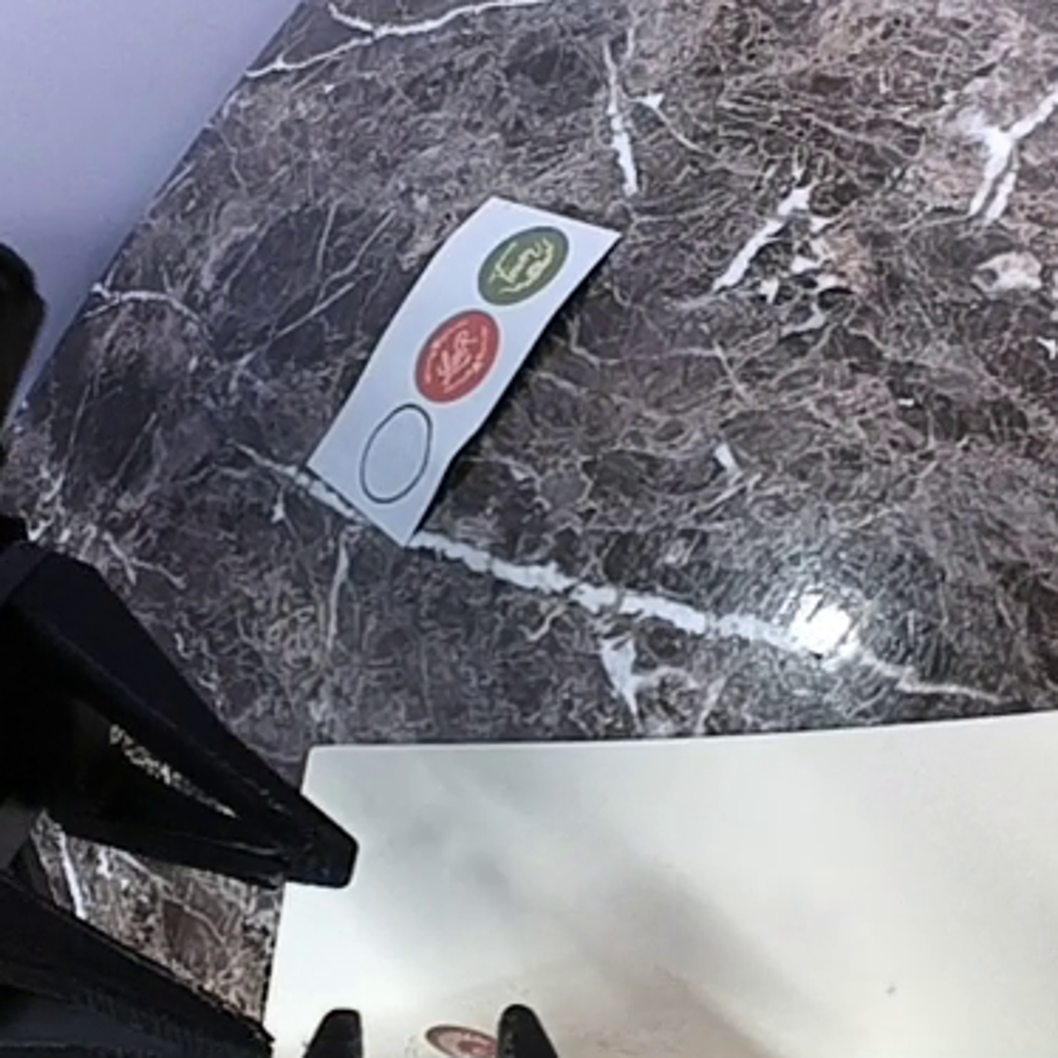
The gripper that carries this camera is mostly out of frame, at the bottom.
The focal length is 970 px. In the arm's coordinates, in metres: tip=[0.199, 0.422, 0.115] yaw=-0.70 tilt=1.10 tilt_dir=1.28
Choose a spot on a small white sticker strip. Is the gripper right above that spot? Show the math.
Small white sticker strip: at (490, 289)
Spot straight below the gripper: (762, 1030)
Error right in the image ~ -0.052 m
Error up in the image ~ 0.217 m
Image right, in the arm's axes = (cos(yaw), sin(yaw)) = (cos(-0.70), sin(-0.70)) = (0.765, -0.644)
Image up, in the arm's axes = (-sin(yaw), cos(yaw)) = (0.644, 0.765)
Move = error right * image right + error up * image up = -0.052 * (0.765, -0.644) + 0.217 * (0.644, 0.765) = (0.100, 0.199) m
Goal = tip + move = (0.199, 0.422) + (0.100, 0.199) = (0.299, 0.621) m
Length of the move = sqrt(0.100**2 + 0.199**2) = 0.223 m
Lined up (within 0.02 m)? 0.223 >= 0.02, so no
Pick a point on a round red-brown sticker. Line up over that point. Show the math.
Round red-brown sticker: at (459, 355)
Spot straight below the gripper: (762, 1030)
Error right in the image ~ -0.066 m
Error up in the image ~ 0.198 m
Image right, in the arm's axes = (cos(yaw), sin(yaw)) = (cos(-0.70), sin(-0.70)) = (0.765, -0.644)
Image up, in the arm's axes = (-sin(yaw), cos(yaw)) = (0.644, 0.765)
Move = error right * image right + error up * image up = -0.066 * (0.765, -0.644) + 0.198 * (0.644, 0.765) = (0.077, 0.194) m
Goal = tip + move = (0.199, 0.422) + (0.077, 0.194) = (0.276, 0.616) m
Length of the move = sqrt(0.077**2 + 0.194**2) = 0.209 m
Lined up before moving (within 0.02 m)? 0.209 >= 0.02, so no
